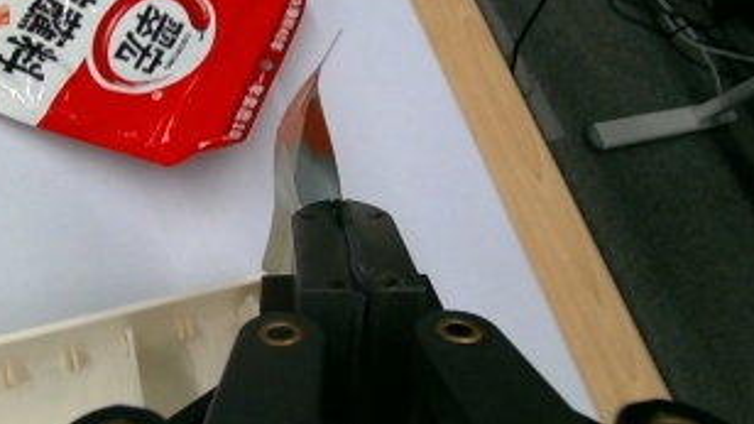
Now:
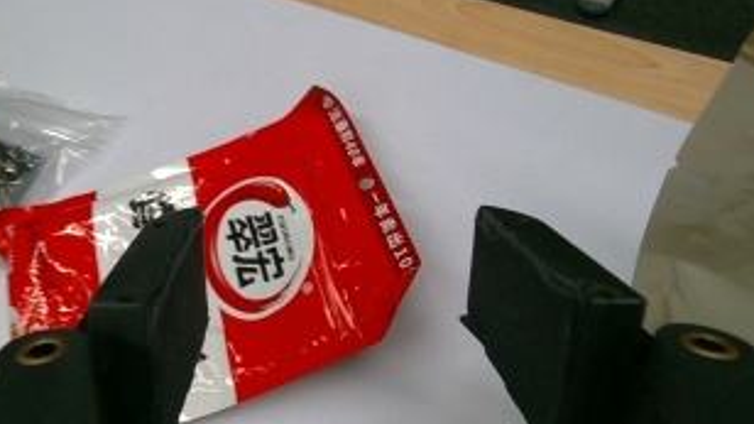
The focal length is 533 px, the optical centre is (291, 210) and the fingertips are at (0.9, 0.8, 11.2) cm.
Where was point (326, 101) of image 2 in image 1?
out of view
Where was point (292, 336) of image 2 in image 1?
[115, 117]
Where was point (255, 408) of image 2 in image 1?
[47, 141]
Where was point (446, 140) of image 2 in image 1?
[353, 92]
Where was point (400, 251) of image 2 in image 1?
[239, 124]
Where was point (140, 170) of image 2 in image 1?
out of view
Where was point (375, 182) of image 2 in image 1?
[272, 68]
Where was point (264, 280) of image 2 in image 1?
[134, 65]
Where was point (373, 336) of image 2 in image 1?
[166, 160]
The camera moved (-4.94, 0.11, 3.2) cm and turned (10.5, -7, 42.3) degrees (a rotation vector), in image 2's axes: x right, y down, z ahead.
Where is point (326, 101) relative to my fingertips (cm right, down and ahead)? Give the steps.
Same point in image 1: out of view, so can't triangulate
Estimated depth ≈ 30.7 cm
Right of the camera = (x - centre x) × depth / focal length = (326 - 291) × 30.7 / 533 = 2.0 cm
Down from the camera = (y - centre y) × depth / focal length = (101 - 210) × 30.7 / 533 = -6.3 cm
Offset = (right, down, depth) - fingertips = (2.0, -6.3, 30.7) - (0.9, 0.8, 11.2) = (1.1, -7.1, 19.5) cm
Is that point where the fingertips would close? no
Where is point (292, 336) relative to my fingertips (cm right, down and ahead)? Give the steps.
Same point in image 1: (115, 117)
Lens distortion: small
With the camera's turn undone = (115, 117) rotated by (-10.5, 7, -42.3) degrees = (197, 324)
Parallax in x = 197 - 292 = -95 px
Pixels from centre = 197 - 291 = -94 px
Depth = (focal length × move right - pixels from centre × move ahead) / parallax = (533 × (-4.94) - (-94) × 3.2) / (-95) = (-2633.02 - (-300.8)) / (-95) = -2332.22 / (-95) = 24.5 cm
Right of the camera = (x - centre x) × depth / focal length = (292 - 291) × 24.5 / 533 = 0.0 cm
Down from the camera = (y - centre y) × depth / focal length = (336 - 210) × 24.5 / 533 = 5.8 cm
Offset = (right, down, depth) - fingertips = (0.0, 5.8, 24.5) - (0.9, 0.8, 11.2) = (-0.9, 5.0, 13.3) cm
Is that point where the fingertips would close? no
